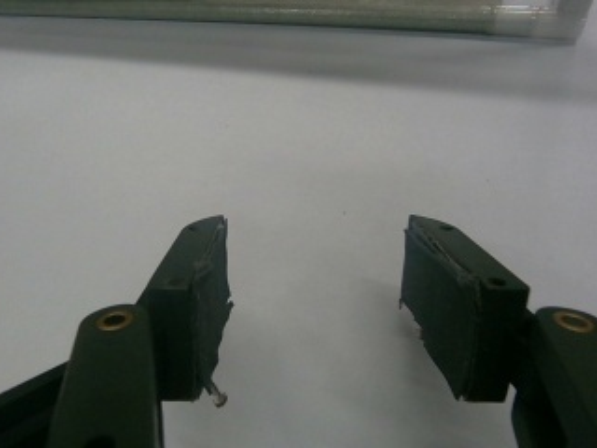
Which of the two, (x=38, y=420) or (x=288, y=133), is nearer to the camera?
(x=38, y=420)

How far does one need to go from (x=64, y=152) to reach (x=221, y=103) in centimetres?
7.9

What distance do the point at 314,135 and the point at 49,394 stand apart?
0.132m

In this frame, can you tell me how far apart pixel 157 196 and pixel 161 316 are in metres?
0.103

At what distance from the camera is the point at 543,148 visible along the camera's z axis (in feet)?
0.478

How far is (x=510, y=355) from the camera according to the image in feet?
0.230

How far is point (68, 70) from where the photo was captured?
0.773ft

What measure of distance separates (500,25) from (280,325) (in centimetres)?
16.1

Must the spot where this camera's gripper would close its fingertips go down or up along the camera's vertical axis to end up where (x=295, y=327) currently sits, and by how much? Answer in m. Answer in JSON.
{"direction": "down", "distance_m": 0.024}

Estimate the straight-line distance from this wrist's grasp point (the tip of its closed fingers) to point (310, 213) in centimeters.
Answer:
3.3

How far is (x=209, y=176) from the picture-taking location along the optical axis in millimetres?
164

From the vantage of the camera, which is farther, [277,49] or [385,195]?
[277,49]

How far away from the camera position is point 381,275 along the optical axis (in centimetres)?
12.7

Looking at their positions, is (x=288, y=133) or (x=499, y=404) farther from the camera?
(x=288, y=133)

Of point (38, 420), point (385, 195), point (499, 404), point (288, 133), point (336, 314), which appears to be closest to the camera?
point (38, 420)

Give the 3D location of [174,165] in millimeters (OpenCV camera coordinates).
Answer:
(-53, -25, 171)

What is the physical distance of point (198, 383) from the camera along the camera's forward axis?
72mm

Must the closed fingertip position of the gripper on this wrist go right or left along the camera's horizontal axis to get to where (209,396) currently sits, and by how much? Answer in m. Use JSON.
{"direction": "left", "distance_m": 0.029}

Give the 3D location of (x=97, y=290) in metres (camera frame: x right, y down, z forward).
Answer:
(-0.071, 0.023, 0.139)

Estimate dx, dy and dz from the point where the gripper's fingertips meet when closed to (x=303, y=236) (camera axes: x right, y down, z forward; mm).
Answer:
(-2, -2, 27)

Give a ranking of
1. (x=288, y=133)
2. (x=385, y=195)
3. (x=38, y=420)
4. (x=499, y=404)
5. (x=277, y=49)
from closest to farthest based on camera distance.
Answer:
(x=38, y=420) → (x=499, y=404) → (x=385, y=195) → (x=288, y=133) → (x=277, y=49)

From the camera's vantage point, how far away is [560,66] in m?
0.168

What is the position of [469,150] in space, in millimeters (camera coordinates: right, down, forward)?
(62, -27, 150)

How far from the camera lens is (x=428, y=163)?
150 mm

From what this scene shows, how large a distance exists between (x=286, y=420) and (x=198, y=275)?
5.7cm

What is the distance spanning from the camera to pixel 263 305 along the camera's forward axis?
126 millimetres

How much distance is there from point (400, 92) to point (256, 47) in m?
0.086
